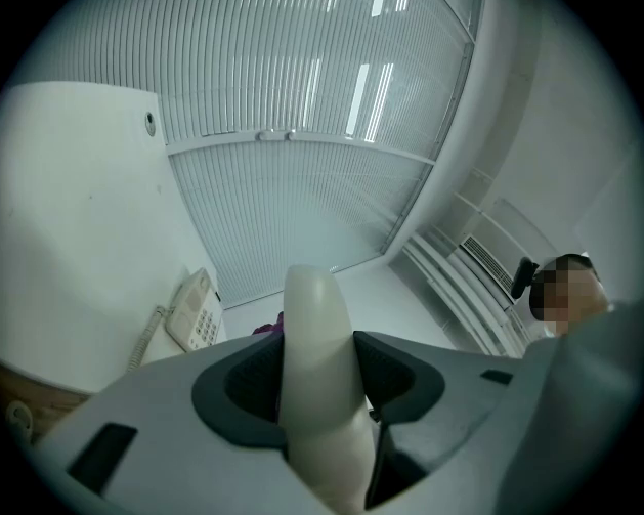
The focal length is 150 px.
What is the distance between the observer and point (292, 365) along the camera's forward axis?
3.07 inches

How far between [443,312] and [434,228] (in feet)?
3.795

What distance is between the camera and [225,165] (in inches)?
18.65

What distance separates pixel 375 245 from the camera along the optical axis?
5.012 ft

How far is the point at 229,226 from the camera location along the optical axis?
66.7 cm

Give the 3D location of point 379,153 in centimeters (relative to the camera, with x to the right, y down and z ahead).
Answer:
(32.0, -58.5, 73.8)

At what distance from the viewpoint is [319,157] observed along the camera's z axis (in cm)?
62.6

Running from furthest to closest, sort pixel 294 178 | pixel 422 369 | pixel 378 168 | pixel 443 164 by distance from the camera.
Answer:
pixel 443 164 → pixel 378 168 → pixel 294 178 → pixel 422 369

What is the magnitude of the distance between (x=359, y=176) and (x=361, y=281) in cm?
119.5

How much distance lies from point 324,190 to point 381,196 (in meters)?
0.489

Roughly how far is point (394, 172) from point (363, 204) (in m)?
0.306

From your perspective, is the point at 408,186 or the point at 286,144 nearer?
the point at 286,144

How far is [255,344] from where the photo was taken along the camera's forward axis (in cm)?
6.8

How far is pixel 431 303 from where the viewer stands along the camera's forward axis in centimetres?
173.7

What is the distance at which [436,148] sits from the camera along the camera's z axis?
0.890 metres

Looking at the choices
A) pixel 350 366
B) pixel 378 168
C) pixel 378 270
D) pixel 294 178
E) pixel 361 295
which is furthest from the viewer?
pixel 378 270

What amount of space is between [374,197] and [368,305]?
107.1 centimetres

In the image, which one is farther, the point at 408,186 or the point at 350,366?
the point at 408,186

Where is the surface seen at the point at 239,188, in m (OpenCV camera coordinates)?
(-0.344, -0.285, 0.566)

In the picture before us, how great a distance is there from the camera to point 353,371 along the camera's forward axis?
0.259 feet

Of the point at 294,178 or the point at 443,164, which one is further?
the point at 443,164

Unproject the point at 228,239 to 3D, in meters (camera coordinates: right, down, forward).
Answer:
(-0.471, -0.093, 0.711)

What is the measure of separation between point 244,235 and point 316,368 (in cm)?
79.7
